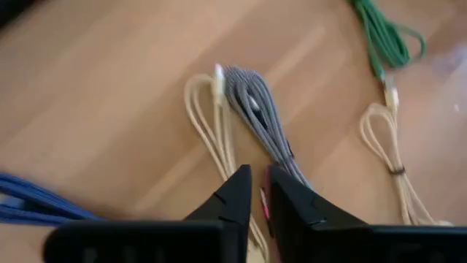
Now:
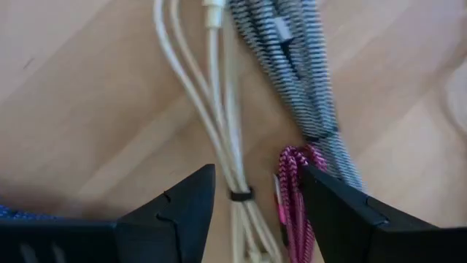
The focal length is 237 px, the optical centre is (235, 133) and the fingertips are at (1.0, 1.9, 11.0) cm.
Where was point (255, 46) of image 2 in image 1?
[240, 111]
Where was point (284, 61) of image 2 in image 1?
[257, 120]
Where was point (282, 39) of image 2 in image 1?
[254, 109]
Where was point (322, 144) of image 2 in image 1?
[284, 165]
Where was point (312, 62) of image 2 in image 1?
[272, 120]
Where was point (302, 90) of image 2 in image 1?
[268, 135]
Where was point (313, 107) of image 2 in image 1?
[276, 144]
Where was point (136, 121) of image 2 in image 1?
[171, 160]
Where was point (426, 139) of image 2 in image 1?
[354, 161]
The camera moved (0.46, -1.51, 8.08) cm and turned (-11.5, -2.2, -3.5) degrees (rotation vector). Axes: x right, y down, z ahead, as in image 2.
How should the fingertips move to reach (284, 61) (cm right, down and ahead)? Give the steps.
Match in image 1: (257, 120)
Lens distortion: small
With the camera's turn undone = (257, 120) rotated by (11.5, 2.2, 3.5) degrees = (269, 73)
Shift in x = 269 - 284 = -15 px
Pixels from centre = 269 - 235 = 34 px
Depth = (focal length × move right - pixels from centre × move ahead) / shift = (237 × 0.46 - 34 × 8.08) / (-15) = (109.02 - 274.72) / (-15) = -165.7 / (-15) = 11.0 cm
Right of the camera = (x - centre x) × depth / focal length = (284 - 235) × 11.0 / 237 = 2.3 cm
Down from the camera = (y - centre y) × depth / focal length = (61 - 133) × 11.0 / 237 = -3.3 cm
Offset = (right, down, depth) - fingertips = (2.3, -3.3, 11.0) - (1.0, 1.9, 11.0) = (1.3, -5.2, 0.0) cm
Is that point where the fingertips would close? no
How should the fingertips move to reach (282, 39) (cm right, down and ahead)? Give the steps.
Match in image 1: (254, 109)
Lens distortion: small
With the camera's turn undone = (254, 109) rotated by (11.5, 2.2, 3.5) degrees = (267, 61)
Shift in y = 61 - 39 = 22 px
Pixels from centre = 61 - 133 = -72 px
Depth = (focal length × move down - pixels from centre × move ahead) / shift = (237 × (-1.51) - (-72) × 8.08) / 22 = (-357.87 - (-581.76)) / 22 = 223.89 / 22 = 10.2 cm
Right of the camera = (x - centre x) × depth / focal length = (282 - 235) × 10.2 / 237 = 2.0 cm
Down from the camera = (y - centre y) × depth / focal length = (39 - 133) × 10.2 / 237 = -4.0 cm
Offset = (right, down, depth) - fingertips = (2.0, -4.0, 10.2) - (1.0, 1.9, 11.0) = (1.0, -5.9, -0.8) cm
Is that point where the fingertips would close? no
